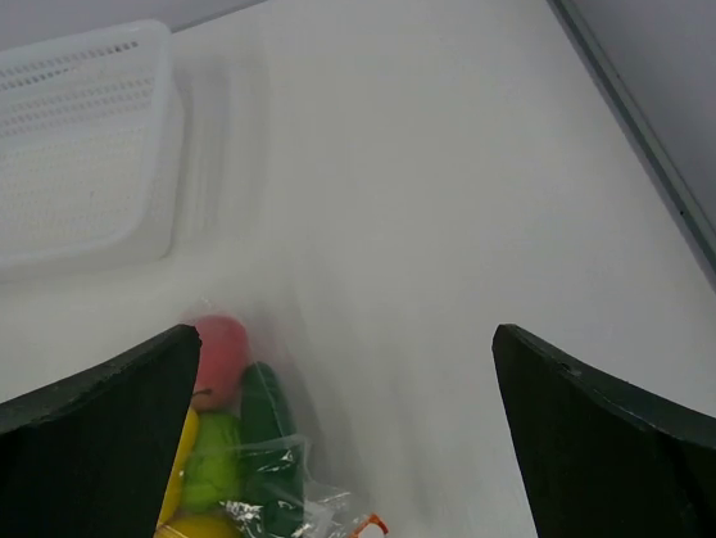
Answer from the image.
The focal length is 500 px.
At which pixel can you see the bag, and how far away, in inches?
=> (x=282, y=509), 13 in
